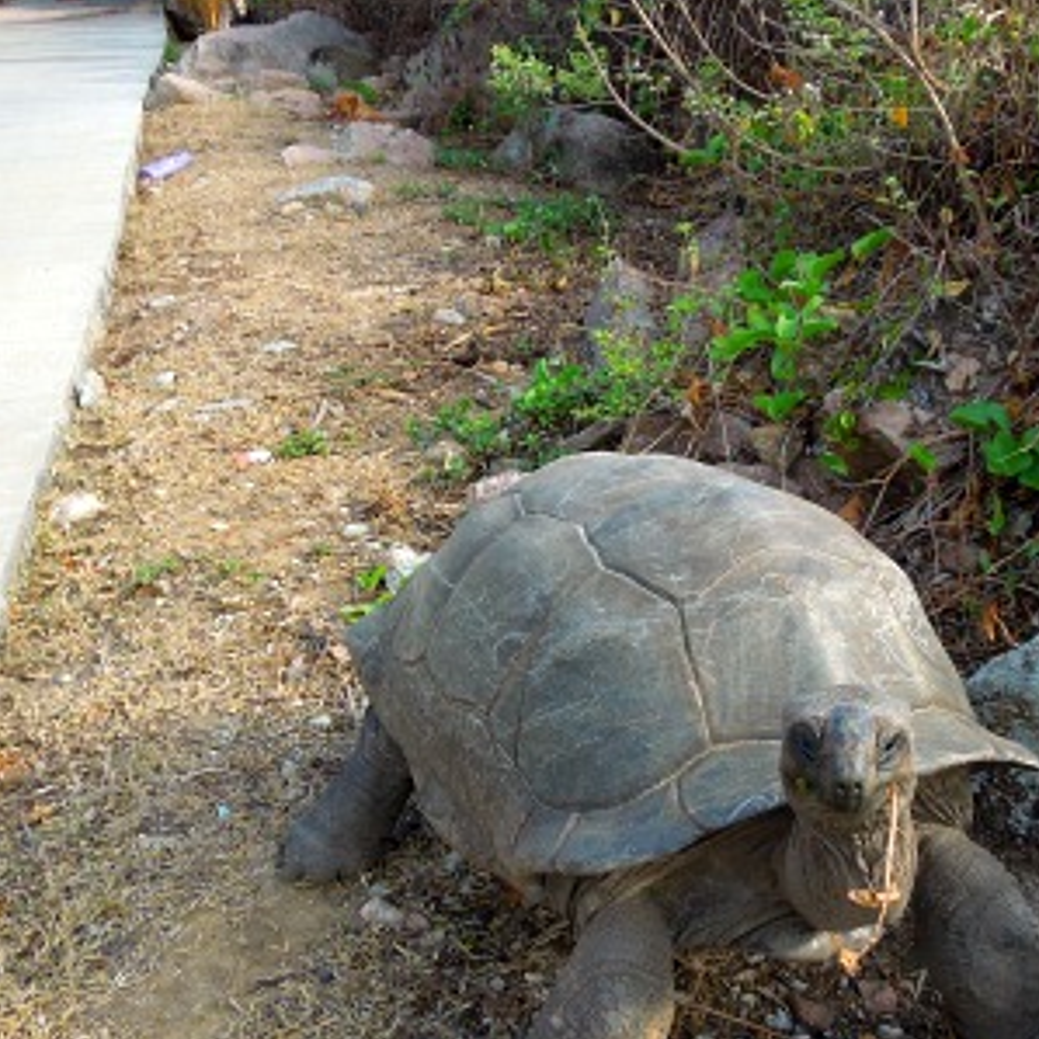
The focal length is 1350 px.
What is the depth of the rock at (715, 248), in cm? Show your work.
Opposite edges: (715, 218), (715, 286)
Actual span ≈ 22.5 cm
Span in the image = 286 - 218 = 68 px
Depth = focal length · actual span / span in the image = 1350 · 22.5 / 68 = 446.7 cm
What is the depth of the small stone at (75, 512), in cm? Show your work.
Opposite edges: (50, 519), (102, 500)
Actual span ≈ 15.2 cm
Span in the image = √((102 - 50)² + (519 - 500)²) = 55 px
Depth = focal length · actual span / span in the image = 1350 · 15.2 / 55 = 373.1 cm
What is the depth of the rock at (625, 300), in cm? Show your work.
Opposite edges: (618, 257), (618, 338)
Actual span ≈ 25.9 cm
Span in the image = 338 - 257 = 81 px
Depth = focal length · actual span / span in the image = 1350 · 25.9 / 81 = 431.7 cm
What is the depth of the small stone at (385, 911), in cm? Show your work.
Opposite edges: (359, 914), (405, 914)
Actual span ≈ 7.8 cm
Span in the image = 405 - 359 = 46 px
Depth = focal length · actual span / span in the image = 1350 · 7.8 / 46 = 228.9 cm
